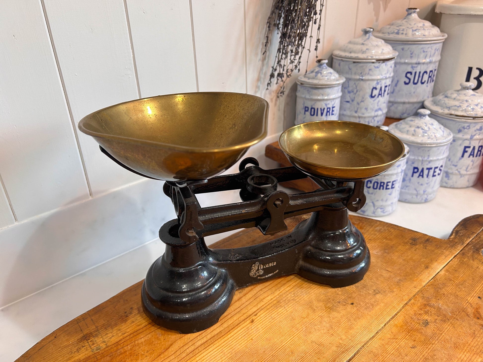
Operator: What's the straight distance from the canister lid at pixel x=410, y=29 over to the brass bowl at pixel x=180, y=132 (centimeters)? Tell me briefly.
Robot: Roughly 64.0 centimeters in a straight line.
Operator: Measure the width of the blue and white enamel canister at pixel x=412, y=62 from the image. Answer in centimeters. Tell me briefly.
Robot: About 14.4 centimeters, judging by the image.
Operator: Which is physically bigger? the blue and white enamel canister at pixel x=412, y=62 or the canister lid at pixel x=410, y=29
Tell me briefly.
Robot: Probably the blue and white enamel canister.
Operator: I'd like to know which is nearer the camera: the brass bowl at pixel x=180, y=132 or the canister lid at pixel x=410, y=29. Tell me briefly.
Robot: Should be the brass bowl.
